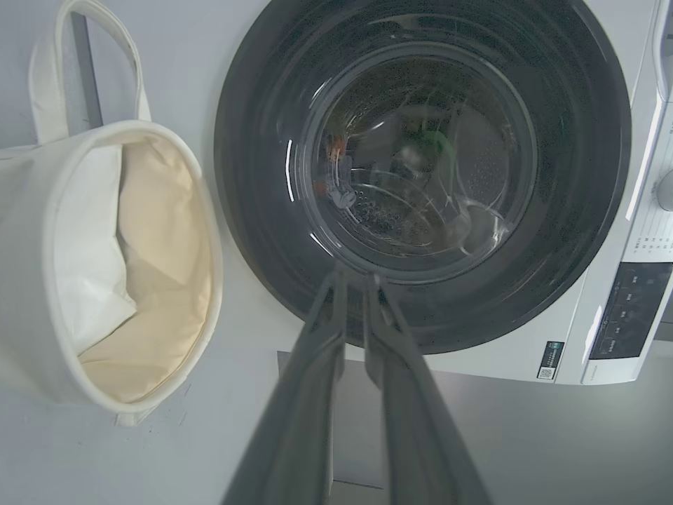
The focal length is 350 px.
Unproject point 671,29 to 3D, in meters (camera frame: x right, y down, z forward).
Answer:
(0.353, -0.237, 0.313)

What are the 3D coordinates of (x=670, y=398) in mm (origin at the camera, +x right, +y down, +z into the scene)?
(1016, 449, 946)

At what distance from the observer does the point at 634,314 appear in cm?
43.9

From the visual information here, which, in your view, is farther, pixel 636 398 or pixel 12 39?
pixel 636 398

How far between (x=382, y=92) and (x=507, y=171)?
189mm

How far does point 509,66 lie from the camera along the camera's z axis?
14.40 inches

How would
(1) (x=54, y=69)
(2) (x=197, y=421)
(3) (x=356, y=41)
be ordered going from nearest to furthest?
(1) (x=54, y=69) < (3) (x=356, y=41) < (2) (x=197, y=421)

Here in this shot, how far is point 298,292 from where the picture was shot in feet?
1.58

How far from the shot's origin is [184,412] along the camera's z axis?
0.85m

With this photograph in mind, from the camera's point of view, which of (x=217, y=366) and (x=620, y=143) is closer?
(x=620, y=143)

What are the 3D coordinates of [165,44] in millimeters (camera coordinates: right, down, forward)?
(-218, -266, 445)

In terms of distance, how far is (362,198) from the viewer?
1.627 feet

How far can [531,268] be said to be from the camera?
1.348 ft

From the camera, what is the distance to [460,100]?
1.353ft

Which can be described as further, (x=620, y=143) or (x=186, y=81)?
(x=186, y=81)

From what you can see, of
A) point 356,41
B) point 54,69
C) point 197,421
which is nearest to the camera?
point 54,69

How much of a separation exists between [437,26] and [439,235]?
252 mm

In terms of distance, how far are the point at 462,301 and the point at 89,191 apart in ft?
1.58

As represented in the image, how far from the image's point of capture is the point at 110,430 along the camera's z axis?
62.9 cm

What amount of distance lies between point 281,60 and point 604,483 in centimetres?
161.1

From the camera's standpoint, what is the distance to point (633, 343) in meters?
0.46

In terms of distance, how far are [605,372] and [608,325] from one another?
8.2 cm

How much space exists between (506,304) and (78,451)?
691 millimetres
